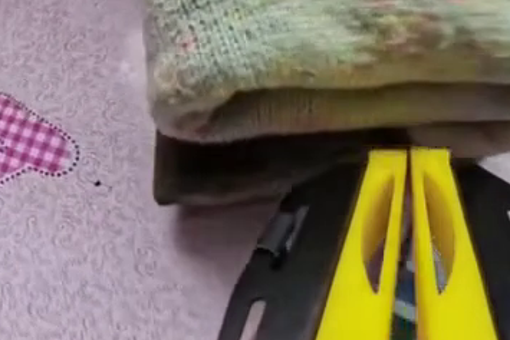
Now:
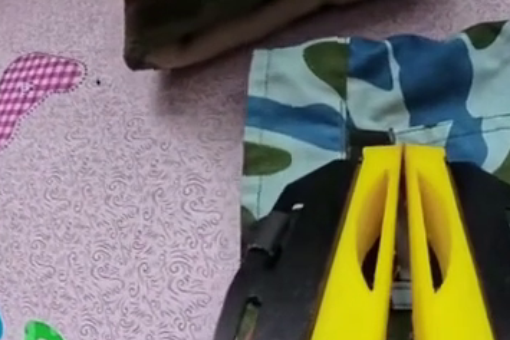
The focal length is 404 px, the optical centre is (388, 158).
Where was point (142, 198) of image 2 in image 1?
out of view
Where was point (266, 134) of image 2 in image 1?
hidden
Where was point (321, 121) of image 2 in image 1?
hidden
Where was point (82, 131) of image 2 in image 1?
[76, 240]
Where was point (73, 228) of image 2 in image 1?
out of view
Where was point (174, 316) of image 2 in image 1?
out of view
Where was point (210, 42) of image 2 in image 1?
[256, 192]
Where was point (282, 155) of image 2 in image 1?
out of view
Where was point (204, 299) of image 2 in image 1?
out of view
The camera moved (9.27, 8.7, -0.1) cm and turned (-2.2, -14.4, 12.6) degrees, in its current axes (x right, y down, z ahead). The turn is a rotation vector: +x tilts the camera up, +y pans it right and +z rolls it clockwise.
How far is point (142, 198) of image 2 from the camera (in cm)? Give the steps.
Match in image 1: out of view, so can't triangulate
Depth by eye ~ 20.1 cm
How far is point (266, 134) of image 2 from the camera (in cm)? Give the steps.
Match in image 1: hidden, so can't triangulate
Depth by eye ~ 18.8 cm
